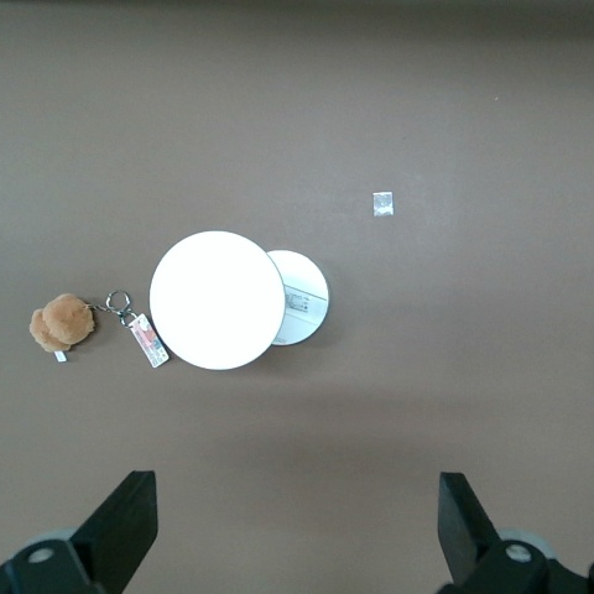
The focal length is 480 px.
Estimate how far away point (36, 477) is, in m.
0.65
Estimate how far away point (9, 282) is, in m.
0.64
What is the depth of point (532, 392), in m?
0.61
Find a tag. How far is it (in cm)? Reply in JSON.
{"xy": [145, 334], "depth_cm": 62.9}
